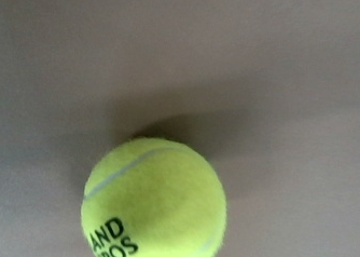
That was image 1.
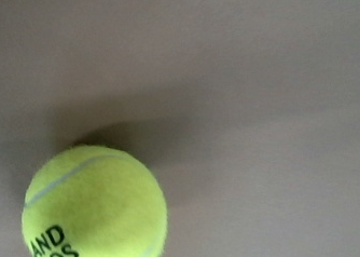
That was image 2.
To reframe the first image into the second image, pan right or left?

right

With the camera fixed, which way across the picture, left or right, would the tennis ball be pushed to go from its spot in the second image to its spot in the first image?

right

